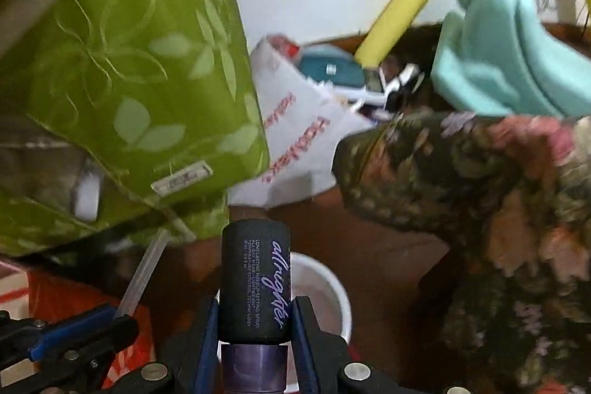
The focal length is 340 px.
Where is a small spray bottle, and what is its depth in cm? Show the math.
Pixel: (254, 281)
Edge pixels: (224, 342), (286, 345)
Span in pixels = √((286 − 224)² + (345 − 342)²) = 62 px
Physical span ≈ 2.0 cm
Distance = focal length × physical span ÷ span in pixels = 340 × 2.0 ÷ 62 = 11.0 cm
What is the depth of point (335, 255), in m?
0.623
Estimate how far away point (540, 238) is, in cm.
14.6
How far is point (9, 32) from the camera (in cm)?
13.3
